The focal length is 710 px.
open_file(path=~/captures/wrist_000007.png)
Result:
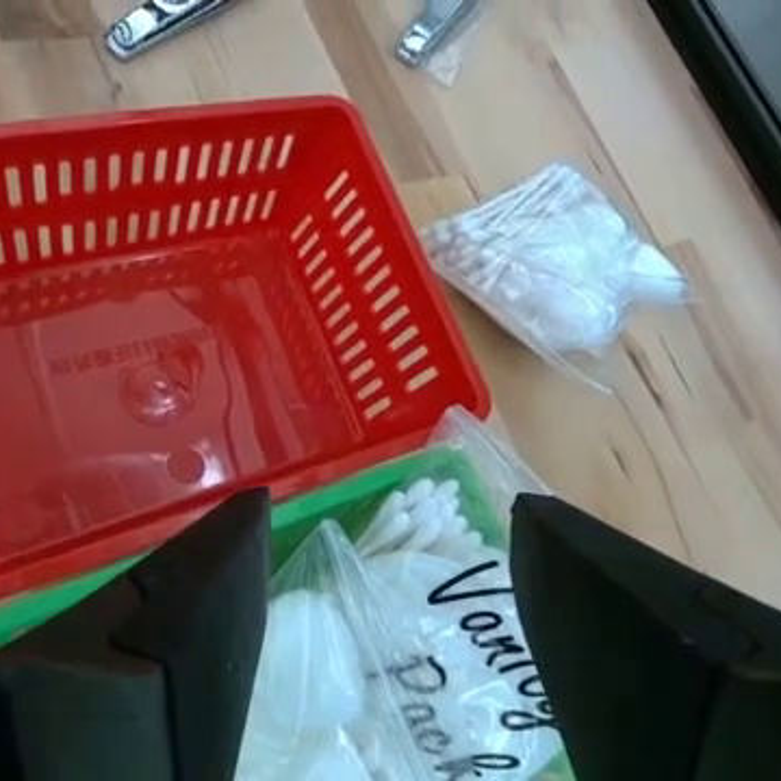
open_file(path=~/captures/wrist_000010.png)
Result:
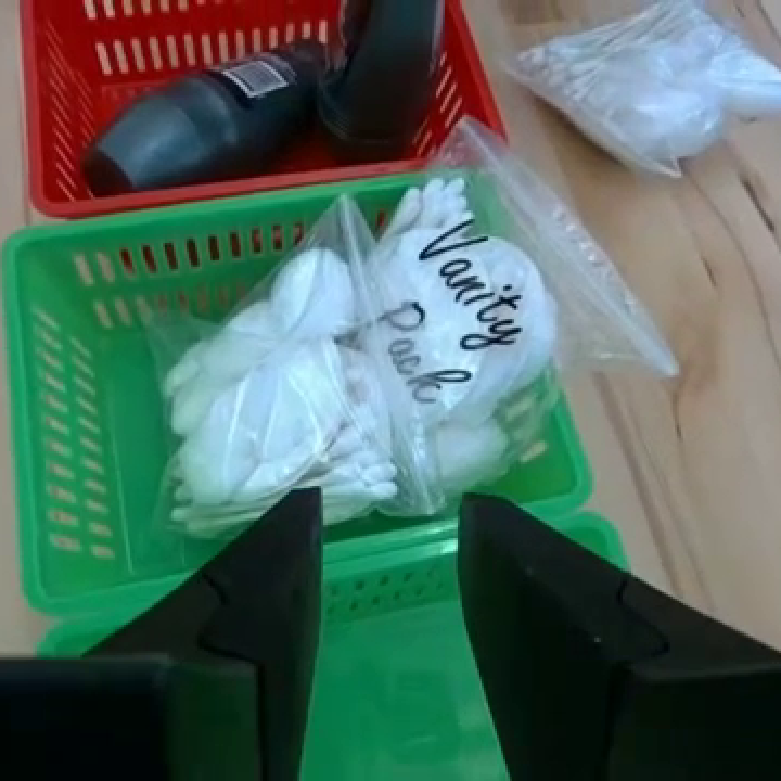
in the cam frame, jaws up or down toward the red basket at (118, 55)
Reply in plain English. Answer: Shift up, then it points at the red basket at (118, 55).
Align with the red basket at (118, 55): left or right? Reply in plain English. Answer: That's left.
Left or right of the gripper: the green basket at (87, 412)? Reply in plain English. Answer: Easy: left.
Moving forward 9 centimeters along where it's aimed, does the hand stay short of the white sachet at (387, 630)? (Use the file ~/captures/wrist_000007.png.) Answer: no
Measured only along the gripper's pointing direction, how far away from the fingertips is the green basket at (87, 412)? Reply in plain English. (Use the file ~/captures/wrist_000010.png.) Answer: 12.1 centimeters along the approach axis.
